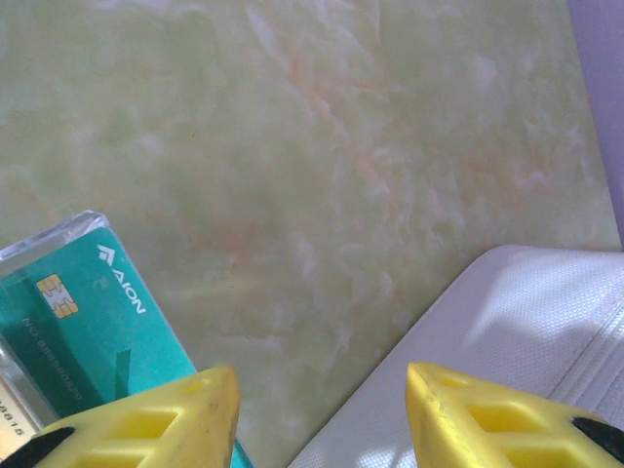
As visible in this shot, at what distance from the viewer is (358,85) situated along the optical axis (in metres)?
0.183

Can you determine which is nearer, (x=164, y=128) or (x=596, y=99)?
(x=164, y=128)

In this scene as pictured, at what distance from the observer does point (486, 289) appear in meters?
0.184

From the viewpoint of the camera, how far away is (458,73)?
0.677 feet

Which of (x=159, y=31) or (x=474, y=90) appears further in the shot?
(x=474, y=90)

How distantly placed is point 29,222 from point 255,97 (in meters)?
0.099

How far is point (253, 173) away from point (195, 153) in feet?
0.083

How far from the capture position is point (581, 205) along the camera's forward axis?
0.247 metres

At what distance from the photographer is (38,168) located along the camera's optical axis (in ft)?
0.440

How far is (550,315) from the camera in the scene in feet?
0.489

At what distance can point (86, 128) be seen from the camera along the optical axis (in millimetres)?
140

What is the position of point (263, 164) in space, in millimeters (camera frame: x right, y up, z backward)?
(-22, 31, -166)

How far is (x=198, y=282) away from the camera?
0.156 metres

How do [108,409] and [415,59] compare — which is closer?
[108,409]

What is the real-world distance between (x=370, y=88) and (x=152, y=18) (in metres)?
0.099

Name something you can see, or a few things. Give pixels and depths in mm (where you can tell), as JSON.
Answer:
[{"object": "clear tray", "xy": [58, 239]}, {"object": "white case", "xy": [517, 322], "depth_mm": 156}]

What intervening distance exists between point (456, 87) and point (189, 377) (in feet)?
0.645

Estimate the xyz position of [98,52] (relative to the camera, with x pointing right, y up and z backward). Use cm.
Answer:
(-8.1, 6.8, -14.1)
